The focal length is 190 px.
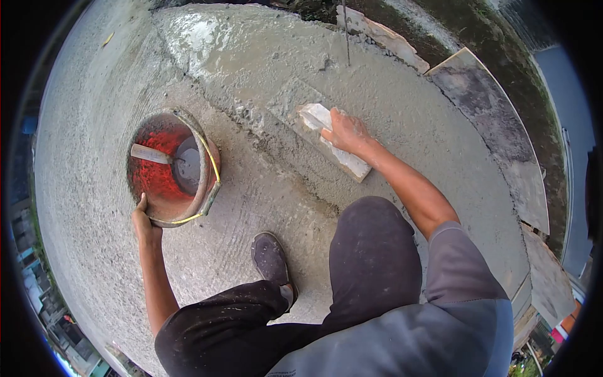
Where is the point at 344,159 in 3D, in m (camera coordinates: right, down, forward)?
(0.102, -0.100, 0.513)

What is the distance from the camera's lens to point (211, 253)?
579 millimetres

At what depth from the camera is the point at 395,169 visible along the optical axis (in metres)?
0.370

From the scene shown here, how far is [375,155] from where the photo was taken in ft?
1.276

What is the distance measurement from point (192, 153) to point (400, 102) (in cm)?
64.8

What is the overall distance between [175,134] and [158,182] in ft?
0.497

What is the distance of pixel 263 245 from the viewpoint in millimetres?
534

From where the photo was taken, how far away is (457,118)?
519 mm

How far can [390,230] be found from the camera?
0.265m

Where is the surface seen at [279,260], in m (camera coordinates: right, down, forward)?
(-0.078, 0.183, 0.524)

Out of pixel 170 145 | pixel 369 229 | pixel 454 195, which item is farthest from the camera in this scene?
pixel 454 195

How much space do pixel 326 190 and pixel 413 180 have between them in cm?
25.9

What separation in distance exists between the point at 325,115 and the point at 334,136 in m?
0.066

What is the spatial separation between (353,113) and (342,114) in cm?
11.9

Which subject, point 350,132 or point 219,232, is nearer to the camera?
point 350,132

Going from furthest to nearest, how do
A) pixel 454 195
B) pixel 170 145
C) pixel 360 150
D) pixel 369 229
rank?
pixel 454 195, pixel 170 145, pixel 360 150, pixel 369 229

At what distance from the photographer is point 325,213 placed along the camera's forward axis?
56.1 cm

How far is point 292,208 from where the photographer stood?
556 millimetres

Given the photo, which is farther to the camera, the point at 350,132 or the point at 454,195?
the point at 454,195

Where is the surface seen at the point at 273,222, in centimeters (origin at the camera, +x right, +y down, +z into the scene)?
(-9.8, 7.9, 56.2)

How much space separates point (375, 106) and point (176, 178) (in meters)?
0.668

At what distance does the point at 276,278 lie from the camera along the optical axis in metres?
0.511

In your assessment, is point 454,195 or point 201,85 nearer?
point 201,85
